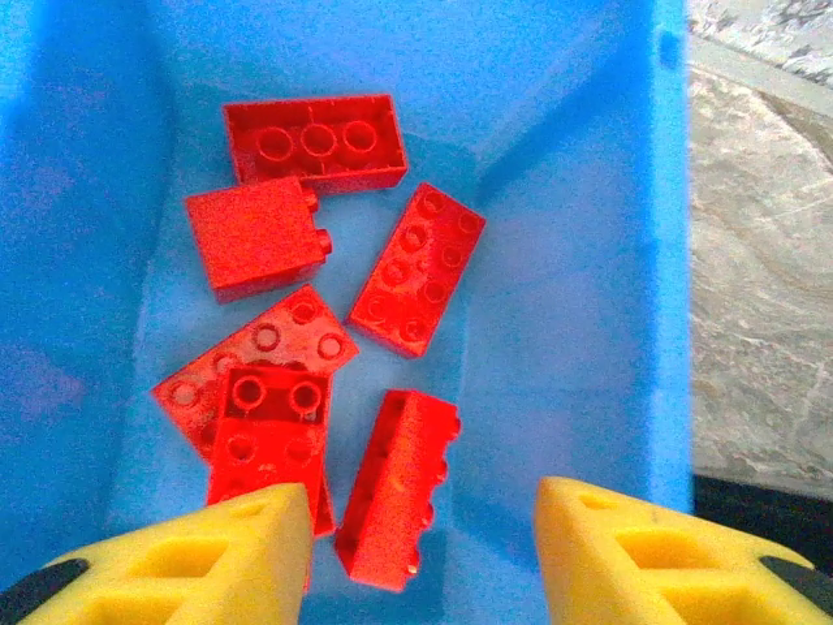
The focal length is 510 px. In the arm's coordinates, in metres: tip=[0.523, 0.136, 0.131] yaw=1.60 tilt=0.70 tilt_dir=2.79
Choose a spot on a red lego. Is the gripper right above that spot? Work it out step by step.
Red lego: pixel (388, 511)
Spot straight below the gripper: (338, 460)
Gap right in the image ~ 0.013 m
Gap up in the image ~ -0.015 m
Image right, in the arm's axes = (cos(yaw), sin(yaw)) = (cos(1.60), sin(1.60)) = (-0.029, 1.000)
Image up, in the arm's axes = (-sin(yaw), cos(yaw)) = (-1.000, -0.029)
Move = gap right * image right + gap up * image up = 0.013 * (-0.029, 1.000) + (-0.015) * (-1.000, -0.029) = (0.015, 0.013) m
New position = tip + move = (0.523, 0.136) + (0.015, 0.013) = (0.538, 0.149) m
Distance to move = sqrt(0.015**2 + 0.013**2) = 0.01985 m
Lined up (within 0.02 m)? 0.01985 < 0.02, so yes
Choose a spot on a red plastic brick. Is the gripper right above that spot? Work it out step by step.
Red plastic brick: pixel (400, 305)
Spot straight below the gripper: (338, 460)
Gap right in the image ~ 0.020 m
Gap up in the image ~ 0.057 m
Image right, in the arm's axes = (cos(yaw), sin(yaw)) = (cos(1.60), sin(1.60)) = (-0.029, 1.000)
Image up, in the arm's axes = (-sin(yaw), cos(yaw)) = (-1.000, -0.029)
Move = gap right * image right + gap up * image up = 0.020 * (-0.029, 1.000) + 0.057 * (-1.000, -0.029) = (-0.058, 0.018) m
New position = tip + move = (0.523, 0.136) + (-0.058, 0.018) = (0.465, 0.154) m
Distance to move = sqrt((-0.058)**2 + 0.018**2) = 0.061 m
Lined up (within 0.02 m)? 0.061 >= 0.02, so no
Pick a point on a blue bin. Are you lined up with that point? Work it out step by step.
Blue bin: pixel (542, 110)
Spot straight below the gripper: (338, 460)
Gap right in the image ~ 0.060 m
Gap up in the image ~ 0.120 m
Image right, in the arm's axes = (cos(yaw), sin(yaw)) = (cos(1.60), sin(1.60)) = (-0.029, 1.000)
Image up, in the arm's axes = (-sin(yaw), cos(yaw)) = (-1.000, -0.029)
Move = gap right * image right + gap up * image up = 0.060 * (-0.029, 1.000) + 0.120 * (-1.000, -0.029) = (-0.122, 0.057) m
New position = tip + move = (0.523, 0.136) + (-0.122, 0.057) = (0.401, 0.193) m
Distance to move = sqrt((-0.122)**2 + 0.057**2) = 0.135 m
Lined up (within 0.02 m)? 0.135 >= 0.02, so no
